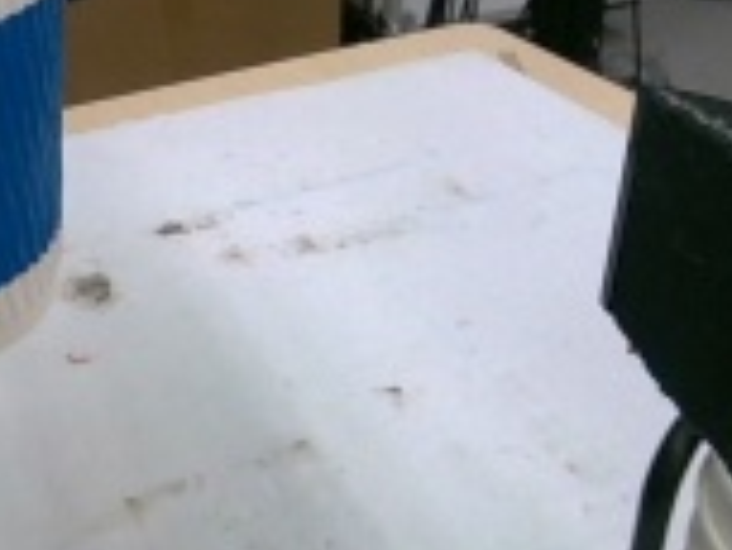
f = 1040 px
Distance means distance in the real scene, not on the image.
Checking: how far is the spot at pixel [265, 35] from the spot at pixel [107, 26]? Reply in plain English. 0.34 metres or so.
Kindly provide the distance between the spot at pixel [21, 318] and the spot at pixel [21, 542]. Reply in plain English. Estimated: 0.20 metres.
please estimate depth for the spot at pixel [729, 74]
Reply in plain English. Roughly 2.61 metres.
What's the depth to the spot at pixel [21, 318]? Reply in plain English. It's roughly 0.19 metres from the lens.
